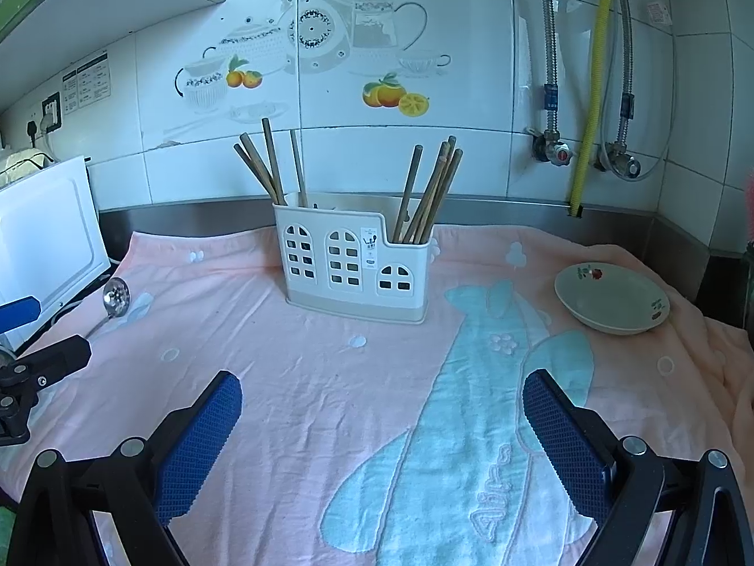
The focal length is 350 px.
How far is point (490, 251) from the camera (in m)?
0.542
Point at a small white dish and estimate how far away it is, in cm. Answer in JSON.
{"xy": [609, 298], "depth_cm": 45.0}
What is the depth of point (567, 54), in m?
0.414
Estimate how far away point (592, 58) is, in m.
0.372
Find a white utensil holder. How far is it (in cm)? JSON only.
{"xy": [344, 267], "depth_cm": 42.1}
